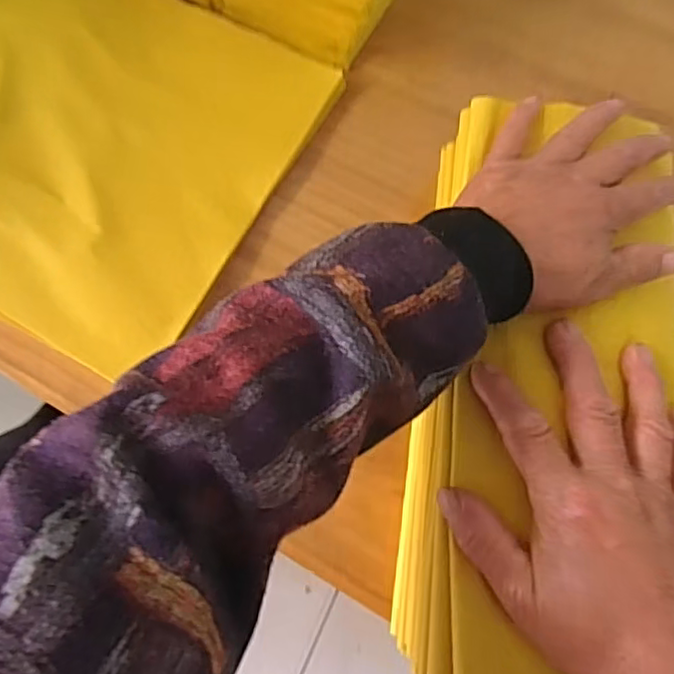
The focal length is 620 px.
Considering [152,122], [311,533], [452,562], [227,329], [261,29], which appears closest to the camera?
[227,329]

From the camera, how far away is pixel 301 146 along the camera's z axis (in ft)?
1.536

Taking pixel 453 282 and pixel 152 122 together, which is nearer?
pixel 453 282

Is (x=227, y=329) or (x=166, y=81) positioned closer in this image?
(x=227, y=329)

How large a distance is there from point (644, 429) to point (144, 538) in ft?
0.810

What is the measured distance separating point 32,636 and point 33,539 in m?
0.025

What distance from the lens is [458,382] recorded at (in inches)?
13.68

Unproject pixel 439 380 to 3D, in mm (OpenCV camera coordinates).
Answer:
(42, 17, 288)

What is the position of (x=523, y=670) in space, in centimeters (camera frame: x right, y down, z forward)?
(7.6, 14.2, 30.7)

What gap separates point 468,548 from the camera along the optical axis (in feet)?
1.021

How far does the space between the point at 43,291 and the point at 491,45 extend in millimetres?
422

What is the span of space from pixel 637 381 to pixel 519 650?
13.9 centimetres

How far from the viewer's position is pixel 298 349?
244mm

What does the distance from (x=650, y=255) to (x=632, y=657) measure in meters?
0.186

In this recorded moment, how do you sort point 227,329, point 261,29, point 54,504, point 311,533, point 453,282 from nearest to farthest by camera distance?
point 54,504 → point 227,329 → point 453,282 → point 311,533 → point 261,29

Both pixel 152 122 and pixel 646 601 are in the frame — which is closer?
pixel 646 601

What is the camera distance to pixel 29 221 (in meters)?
0.406

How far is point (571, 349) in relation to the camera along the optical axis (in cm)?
33.5

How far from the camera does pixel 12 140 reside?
42.1 cm

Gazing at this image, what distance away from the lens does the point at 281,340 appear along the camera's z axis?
0.241 meters

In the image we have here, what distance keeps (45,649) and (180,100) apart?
41.1 centimetres

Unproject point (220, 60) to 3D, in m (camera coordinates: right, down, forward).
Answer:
(-0.097, -0.228, 0.477)

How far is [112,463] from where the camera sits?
0.620 ft
